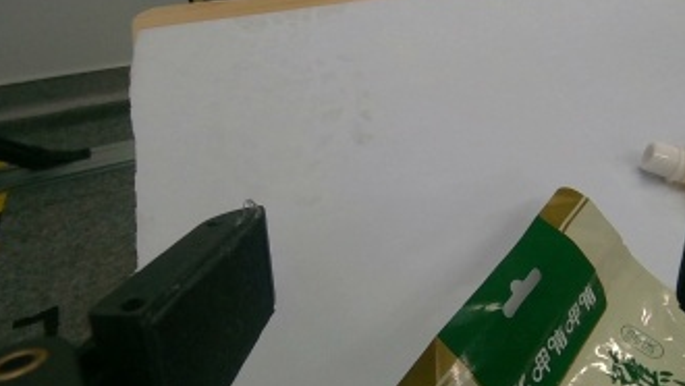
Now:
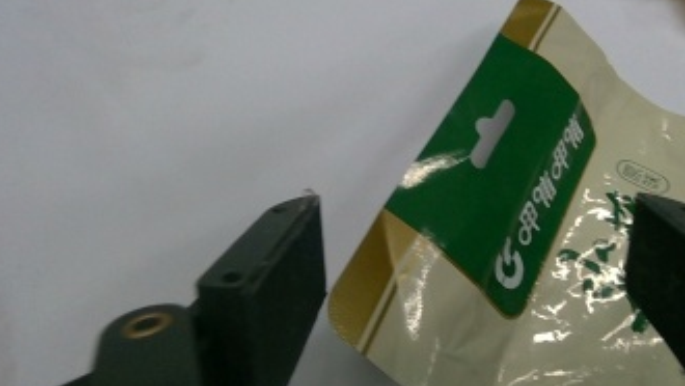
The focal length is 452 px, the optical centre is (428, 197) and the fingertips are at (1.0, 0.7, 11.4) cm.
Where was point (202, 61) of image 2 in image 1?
[320, 202]
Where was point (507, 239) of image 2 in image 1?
[523, 374]
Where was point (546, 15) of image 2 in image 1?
[576, 204]
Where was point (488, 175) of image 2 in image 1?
[514, 323]
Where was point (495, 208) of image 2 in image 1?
[516, 349]
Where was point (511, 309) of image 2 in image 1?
out of view
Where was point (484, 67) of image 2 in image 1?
[523, 241]
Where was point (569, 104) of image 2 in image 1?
[586, 275]
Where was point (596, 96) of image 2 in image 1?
[610, 270]
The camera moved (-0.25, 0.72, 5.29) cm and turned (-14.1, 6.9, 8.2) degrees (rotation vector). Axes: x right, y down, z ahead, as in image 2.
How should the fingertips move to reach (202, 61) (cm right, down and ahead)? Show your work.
In image 1: (320, 202)
Lens distortion: small
Corrected for the turn = (320, 202) rotated by (14.1, -6.9, -8.2) degrees = (251, 108)
Disparity in x = 251 - 202 = 49 px
Pixels from centre = 251 - 428 = -177 px
Depth = (focal length × move right - pixels from centre × move ahead) / disparity = (452 × (-0.25) - (-177) × 5.29) / 49 = (-113 - (-936.33)) / 49 = 823.33 / 49 = 16.8 cm
Right of the camera = (x - centre x) × depth / focal length = (202 - 428) × 16.8 / 452 = -8.4 cm
Down from the camera = (y - centre y) × depth / focal length = (61 - 197) × 16.8 / 452 = -5.1 cm
Offset = (right, down, depth) - fingertips = (-8.4, -5.1, 16.8) - (1.0, 0.7, 11.4) = (-9.4, -5.8, 5.4) cm
Would closing now pinch that exact spot? no
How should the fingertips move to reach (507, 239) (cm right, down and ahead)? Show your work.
In image 1: (523, 374)
Lens distortion: small
Corrected for the turn = (523, 374) rotated by (14.1, -6.9, -8.2) degrees = (478, 243)
Disparity in x = 478 - 507 = -29 px
Pixels from centre = 478 - 428 = 50 px
Depth = (focal length × move right - pixels from centre × move ahead) / disparity = (452 × (-0.25) - 50 × 5.29) / (-29) = (-113 - 264.5) / (-29) = -377.5 / (-29) = 13.0 cm
Right of the camera = (x - centre x) × depth / focal length = (507 - 428) × 13.0 / 452 = 2.3 cm
Down from the camera = (y - centre y) × depth / focal length = (239 - 197) × 13.0 / 452 = 1.2 cm
Offset = (right, down, depth) - fingertips = (2.3, 1.2, 13.0) - (1.0, 0.7, 11.4) = (1.3, 0.5, 1.6) cm
Would closing now pinch that exact spot? maybe
